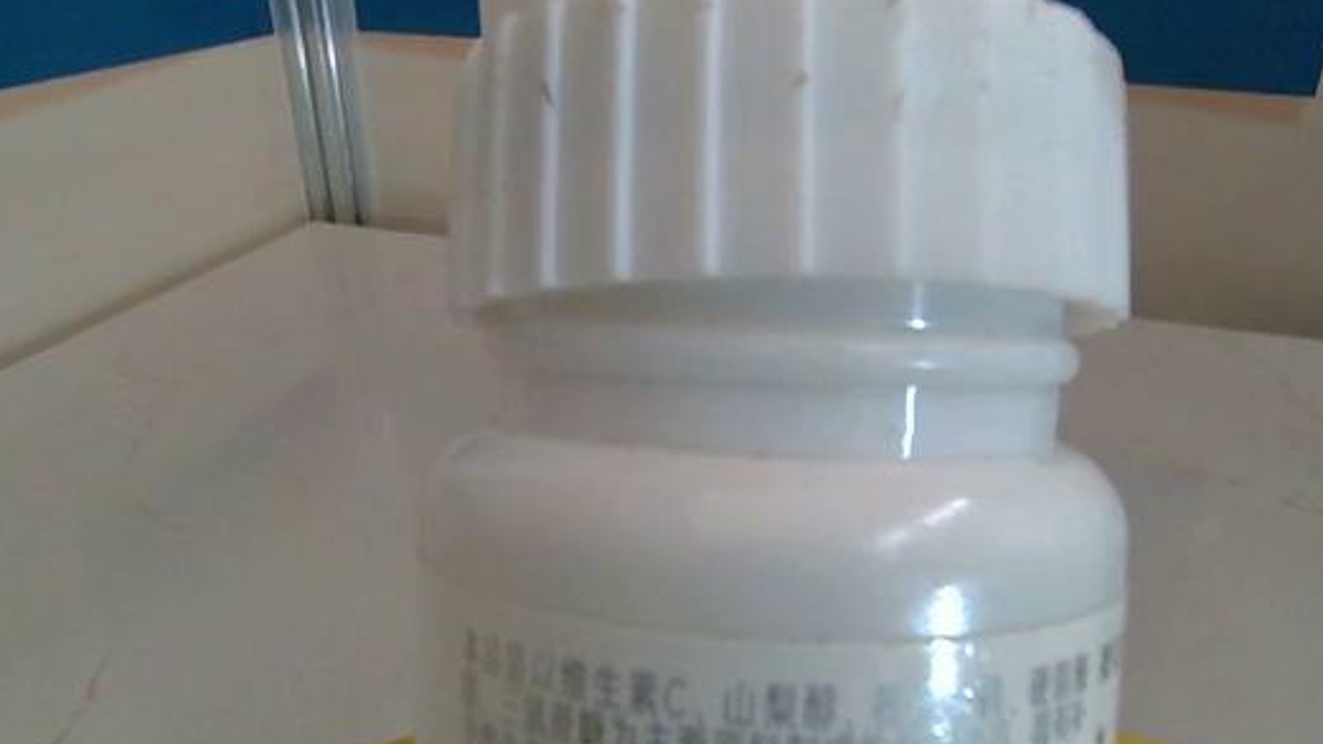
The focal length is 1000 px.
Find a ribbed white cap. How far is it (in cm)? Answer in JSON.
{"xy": [757, 115], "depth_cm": 4.9}
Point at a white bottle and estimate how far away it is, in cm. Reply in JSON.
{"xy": [775, 595], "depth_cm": 4.8}
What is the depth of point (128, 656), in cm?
32.3
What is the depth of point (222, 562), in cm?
36.8
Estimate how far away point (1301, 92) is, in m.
0.569
